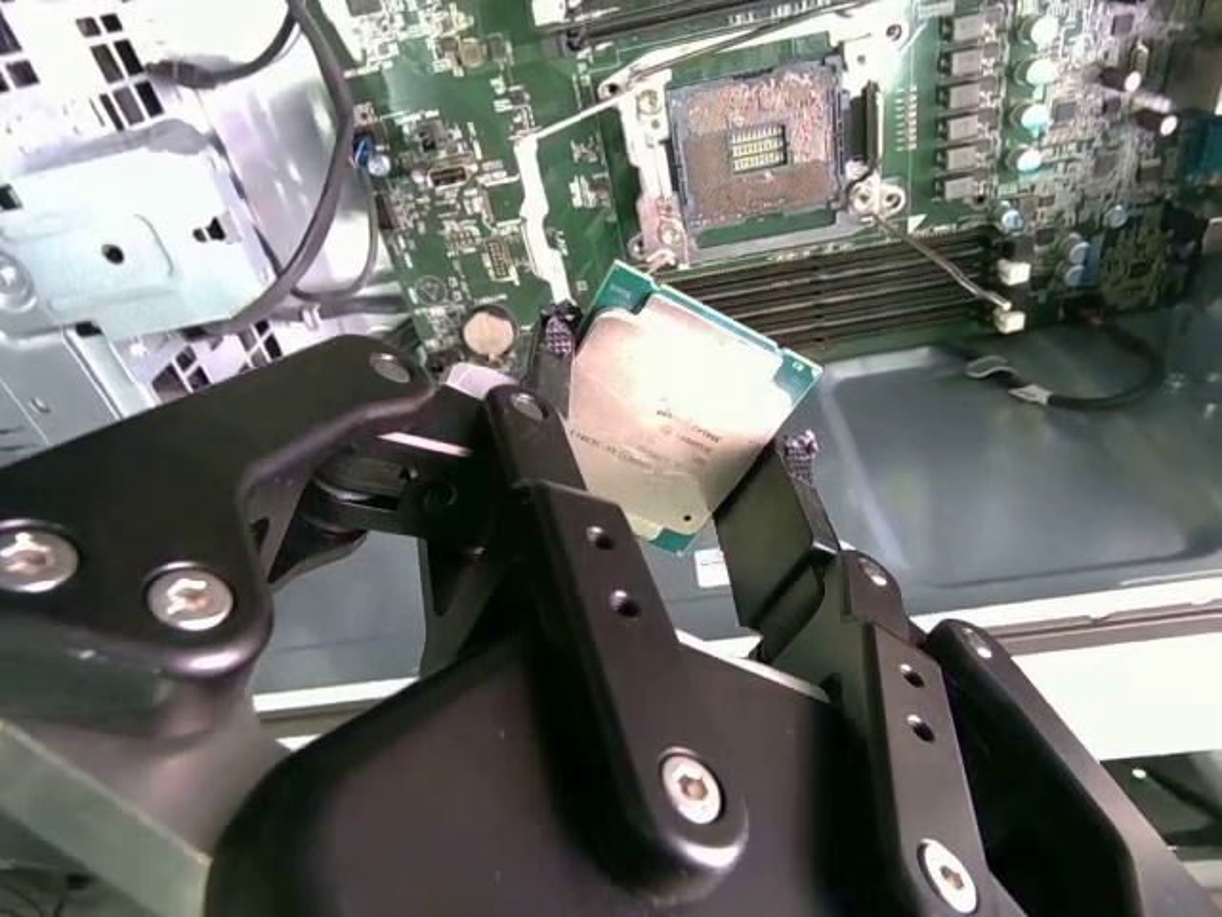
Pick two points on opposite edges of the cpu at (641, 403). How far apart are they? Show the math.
Real size ≈ 4.2 cm
Edges: (572, 366), (752, 463)
Size in the image = √((752 − 572)² + (463 − 366)²) = 204 px
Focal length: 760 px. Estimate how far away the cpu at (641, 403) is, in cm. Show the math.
Distance from the camera = focal length × real size ÷ size in the image = 760 × 4.2 ÷ 204 = 15.6 cm
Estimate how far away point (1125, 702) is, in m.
0.205
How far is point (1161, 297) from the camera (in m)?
0.296
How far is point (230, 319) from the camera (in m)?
0.225
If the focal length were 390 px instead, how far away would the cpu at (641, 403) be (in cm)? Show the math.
Distance from the camera = focal length × real size ÷ size in the image = 390 × 4.2 ÷ 204 = 8.0 cm
